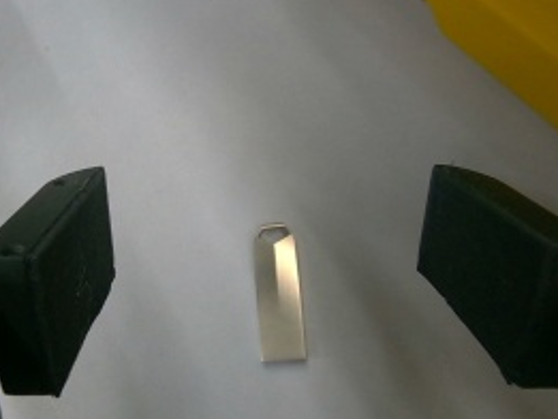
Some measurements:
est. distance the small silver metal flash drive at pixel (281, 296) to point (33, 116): 4.5 in
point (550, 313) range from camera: 3.0 in
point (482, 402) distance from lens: 4.7 in
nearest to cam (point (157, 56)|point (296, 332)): point (296, 332)
